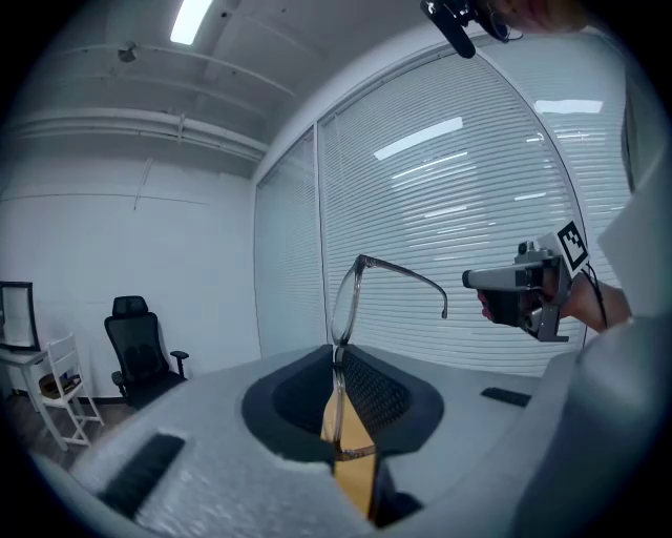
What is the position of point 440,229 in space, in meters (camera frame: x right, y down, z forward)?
(0.369, -0.137, 0.501)

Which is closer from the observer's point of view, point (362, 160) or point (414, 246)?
point (414, 246)

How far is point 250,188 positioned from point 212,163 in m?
0.631

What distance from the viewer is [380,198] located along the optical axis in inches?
26.10

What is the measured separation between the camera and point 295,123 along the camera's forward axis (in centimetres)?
116.4

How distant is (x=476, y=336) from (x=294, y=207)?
1.237 metres

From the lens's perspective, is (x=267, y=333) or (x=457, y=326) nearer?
(x=457, y=326)

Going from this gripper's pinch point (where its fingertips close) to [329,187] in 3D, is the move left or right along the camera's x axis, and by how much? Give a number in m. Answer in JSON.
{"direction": "left", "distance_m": 0.055}

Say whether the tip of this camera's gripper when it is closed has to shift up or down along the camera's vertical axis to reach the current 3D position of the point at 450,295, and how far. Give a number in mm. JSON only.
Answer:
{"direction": "down", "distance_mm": 44}

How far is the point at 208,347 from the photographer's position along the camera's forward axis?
1337 millimetres

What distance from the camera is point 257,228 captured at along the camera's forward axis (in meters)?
1.605

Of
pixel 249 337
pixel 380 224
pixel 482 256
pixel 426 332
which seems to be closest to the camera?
pixel 482 256

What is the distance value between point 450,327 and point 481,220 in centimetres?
38.0

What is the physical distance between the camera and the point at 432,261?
52.4cm

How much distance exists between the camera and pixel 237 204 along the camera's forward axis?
1.750 metres

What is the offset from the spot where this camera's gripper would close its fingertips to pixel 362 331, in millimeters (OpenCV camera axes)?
(113, 249, 605)

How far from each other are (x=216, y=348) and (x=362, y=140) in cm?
226.4

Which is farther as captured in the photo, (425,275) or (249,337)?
(249,337)

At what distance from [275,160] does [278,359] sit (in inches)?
74.78

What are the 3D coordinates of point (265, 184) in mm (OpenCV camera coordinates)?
(-792, -917, 1539)

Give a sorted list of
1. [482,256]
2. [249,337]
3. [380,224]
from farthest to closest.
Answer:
[249,337] > [380,224] > [482,256]

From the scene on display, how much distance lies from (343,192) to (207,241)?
164.9 cm

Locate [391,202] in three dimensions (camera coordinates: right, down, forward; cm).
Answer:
(23.0, -28.0, 63.0)

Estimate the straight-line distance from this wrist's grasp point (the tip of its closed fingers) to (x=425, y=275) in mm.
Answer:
533

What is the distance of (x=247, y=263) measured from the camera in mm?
1760

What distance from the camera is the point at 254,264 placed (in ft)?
5.395

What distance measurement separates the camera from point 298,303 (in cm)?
103.5
